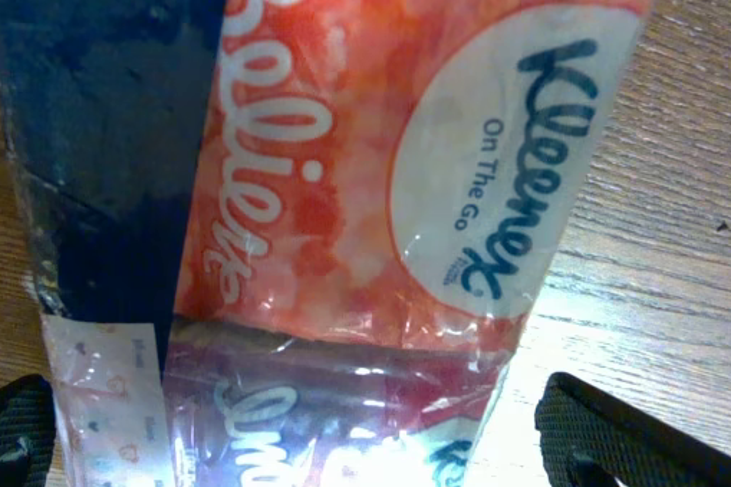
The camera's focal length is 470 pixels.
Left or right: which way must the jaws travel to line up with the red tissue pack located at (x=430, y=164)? That's right.
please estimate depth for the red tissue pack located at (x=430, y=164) I'd say 53 millimetres.
